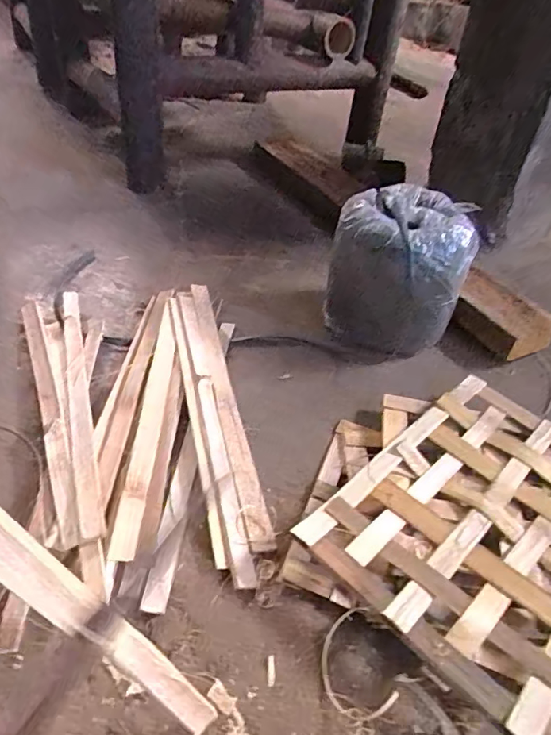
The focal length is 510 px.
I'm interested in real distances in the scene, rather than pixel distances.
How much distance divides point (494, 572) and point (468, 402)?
227mm

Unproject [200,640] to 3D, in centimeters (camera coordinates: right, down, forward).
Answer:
(-6.3, 23.1, 43.0)

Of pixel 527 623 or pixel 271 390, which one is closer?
pixel 527 623

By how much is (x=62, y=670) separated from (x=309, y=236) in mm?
754

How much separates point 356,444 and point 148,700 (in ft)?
1.068

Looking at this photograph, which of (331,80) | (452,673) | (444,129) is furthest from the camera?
(331,80)

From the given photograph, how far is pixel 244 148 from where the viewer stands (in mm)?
1282

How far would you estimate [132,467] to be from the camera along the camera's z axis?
1.709 ft

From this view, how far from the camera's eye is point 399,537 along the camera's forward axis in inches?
18.71

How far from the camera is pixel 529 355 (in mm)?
745

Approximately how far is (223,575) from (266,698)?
105mm

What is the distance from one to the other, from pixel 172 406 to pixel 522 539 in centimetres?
39.5

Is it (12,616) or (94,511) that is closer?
(12,616)

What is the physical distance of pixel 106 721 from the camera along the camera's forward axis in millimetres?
383

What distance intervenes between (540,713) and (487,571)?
111 millimetres

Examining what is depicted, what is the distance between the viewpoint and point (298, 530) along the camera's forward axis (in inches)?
17.96

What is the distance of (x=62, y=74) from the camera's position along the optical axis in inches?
54.15

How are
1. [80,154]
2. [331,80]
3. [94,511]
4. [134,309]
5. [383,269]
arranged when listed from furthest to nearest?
[80,154], [331,80], [134,309], [383,269], [94,511]

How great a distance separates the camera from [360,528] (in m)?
0.483

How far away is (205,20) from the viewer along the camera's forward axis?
1.172 metres

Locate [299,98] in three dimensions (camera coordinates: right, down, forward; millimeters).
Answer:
(73, -813, 1535)

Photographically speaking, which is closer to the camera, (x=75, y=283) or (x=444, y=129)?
(x=75, y=283)

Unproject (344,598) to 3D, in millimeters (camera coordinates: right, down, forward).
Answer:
(62, 207, 457)
